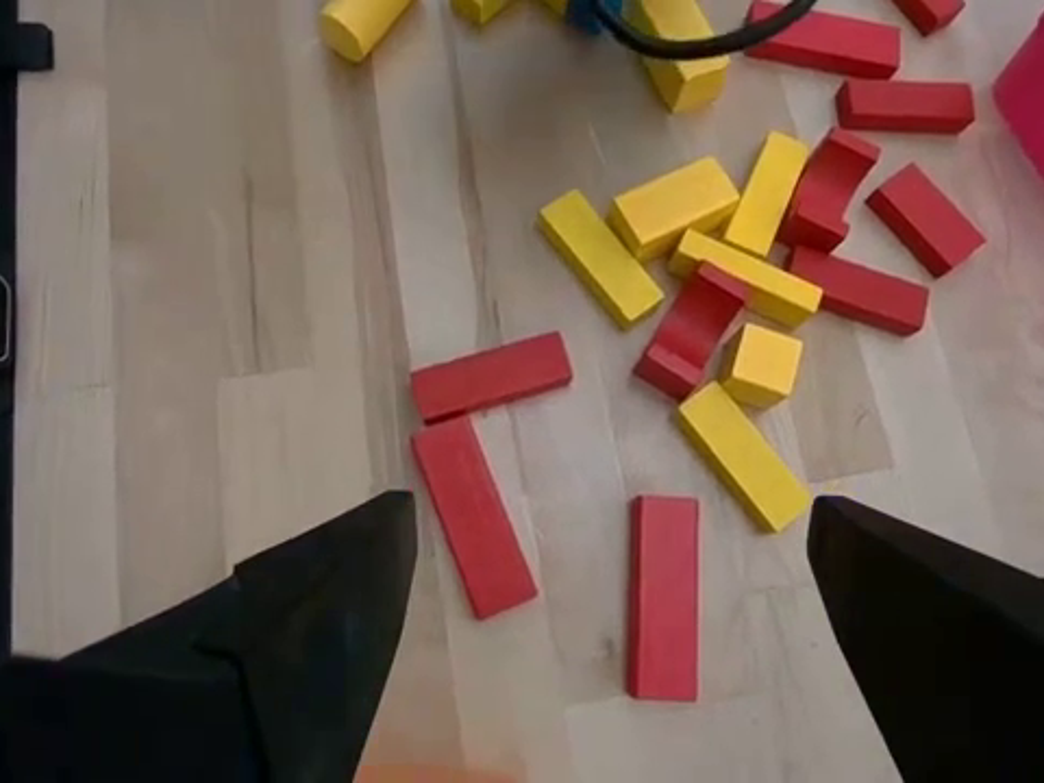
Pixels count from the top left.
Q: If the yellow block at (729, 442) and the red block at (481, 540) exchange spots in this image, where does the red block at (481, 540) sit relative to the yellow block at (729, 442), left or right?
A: Right.
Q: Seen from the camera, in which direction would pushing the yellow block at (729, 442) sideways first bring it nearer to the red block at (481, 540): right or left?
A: Left.
